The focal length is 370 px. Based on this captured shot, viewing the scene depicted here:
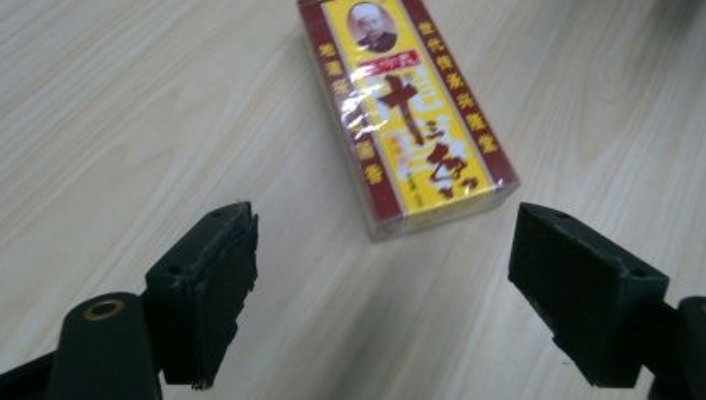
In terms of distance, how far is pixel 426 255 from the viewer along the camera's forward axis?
154 millimetres

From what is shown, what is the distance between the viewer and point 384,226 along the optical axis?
0.138m

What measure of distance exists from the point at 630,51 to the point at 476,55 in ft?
0.277

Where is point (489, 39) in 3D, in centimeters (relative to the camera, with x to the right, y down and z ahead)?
(7.4, -8.8, 20.1)

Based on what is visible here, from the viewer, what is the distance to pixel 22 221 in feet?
0.517

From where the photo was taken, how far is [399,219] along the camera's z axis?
0.137 m

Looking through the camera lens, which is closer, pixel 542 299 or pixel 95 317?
pixel 95 317

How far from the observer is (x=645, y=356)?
66 mm

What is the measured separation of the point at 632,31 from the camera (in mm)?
204

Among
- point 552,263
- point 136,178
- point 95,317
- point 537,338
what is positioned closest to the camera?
point 95,317

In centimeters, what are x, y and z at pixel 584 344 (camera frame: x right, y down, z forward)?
(4.6, 2.9, 7.2)

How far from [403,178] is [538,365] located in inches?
3.45

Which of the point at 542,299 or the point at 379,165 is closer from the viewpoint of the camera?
the point at 542,299

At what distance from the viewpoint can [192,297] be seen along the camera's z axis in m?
0.064

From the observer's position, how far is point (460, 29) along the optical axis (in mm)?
203

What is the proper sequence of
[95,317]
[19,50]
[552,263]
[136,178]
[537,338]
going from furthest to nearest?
[19,50] > [136,178] > [537,338] > [552,263] > [95,317]

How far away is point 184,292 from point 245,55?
16.3 centimetres

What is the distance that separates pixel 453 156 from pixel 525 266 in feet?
0.212

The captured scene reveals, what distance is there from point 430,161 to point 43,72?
0.660ft

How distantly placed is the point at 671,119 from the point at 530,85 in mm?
70

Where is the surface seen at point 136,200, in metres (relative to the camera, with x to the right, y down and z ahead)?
(-0.096, 0.000, 0.162)

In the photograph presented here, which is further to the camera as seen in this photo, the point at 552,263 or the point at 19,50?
the point at 19,50

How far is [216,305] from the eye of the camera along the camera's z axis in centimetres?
7.2
